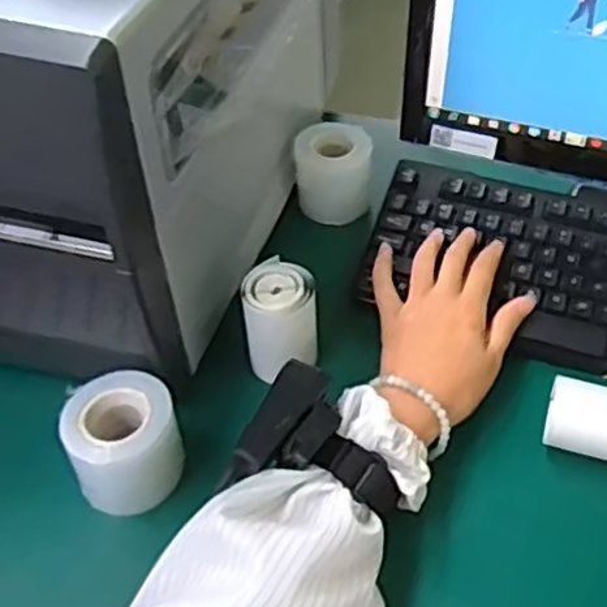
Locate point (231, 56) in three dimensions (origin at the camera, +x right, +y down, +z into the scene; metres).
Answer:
(-0.045, -0.156, 0.491)

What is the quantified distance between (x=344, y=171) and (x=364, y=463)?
0.853 ft

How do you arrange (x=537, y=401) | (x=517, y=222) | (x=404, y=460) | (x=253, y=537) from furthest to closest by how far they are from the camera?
(x=517, y=222)
(x=537, y=401)
(x=404, y=460)
(x=253, y=537)

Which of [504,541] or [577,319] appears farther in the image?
[577,319]

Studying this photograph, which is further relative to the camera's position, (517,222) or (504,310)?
(517,222)

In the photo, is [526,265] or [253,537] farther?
[526,265]

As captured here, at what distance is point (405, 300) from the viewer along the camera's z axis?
1.808ft

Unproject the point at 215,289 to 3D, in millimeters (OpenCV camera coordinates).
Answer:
(-58, -11, 565)

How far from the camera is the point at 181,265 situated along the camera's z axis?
50.1 cm

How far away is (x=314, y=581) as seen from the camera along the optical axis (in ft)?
1.330

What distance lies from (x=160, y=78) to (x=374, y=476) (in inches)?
9.68

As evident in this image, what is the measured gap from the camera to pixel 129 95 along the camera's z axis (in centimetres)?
38.2

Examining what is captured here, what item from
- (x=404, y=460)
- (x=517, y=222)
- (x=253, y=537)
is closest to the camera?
(x=253, y=537)

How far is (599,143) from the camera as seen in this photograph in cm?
54.5

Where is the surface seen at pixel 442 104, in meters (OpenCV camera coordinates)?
(0.104, -0.149, 0.570)

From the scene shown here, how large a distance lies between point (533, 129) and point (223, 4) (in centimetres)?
24.4

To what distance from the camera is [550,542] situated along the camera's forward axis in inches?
18.74

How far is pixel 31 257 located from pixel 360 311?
221 mm

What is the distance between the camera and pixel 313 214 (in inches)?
25.51

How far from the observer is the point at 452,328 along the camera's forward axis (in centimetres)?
51.9

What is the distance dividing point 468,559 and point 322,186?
305 mm

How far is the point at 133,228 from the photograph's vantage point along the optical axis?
43.1 centimetres

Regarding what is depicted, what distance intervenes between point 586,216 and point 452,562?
0.921 ft
